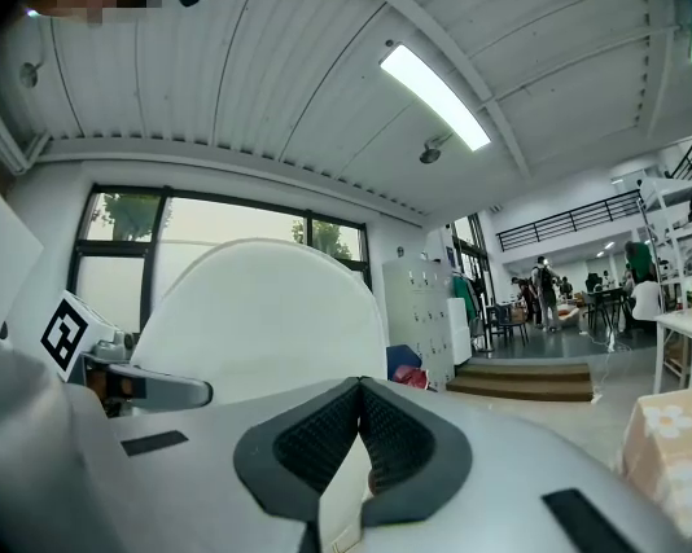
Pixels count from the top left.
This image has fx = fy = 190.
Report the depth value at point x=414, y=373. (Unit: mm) 1687 millimetres
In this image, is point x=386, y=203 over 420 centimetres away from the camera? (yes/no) no
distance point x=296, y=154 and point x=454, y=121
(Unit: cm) 153.8 centimetres
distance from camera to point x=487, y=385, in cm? 191.1 centimetres
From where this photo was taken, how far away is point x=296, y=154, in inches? 73.9 inches
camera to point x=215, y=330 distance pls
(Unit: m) 0.189 metres
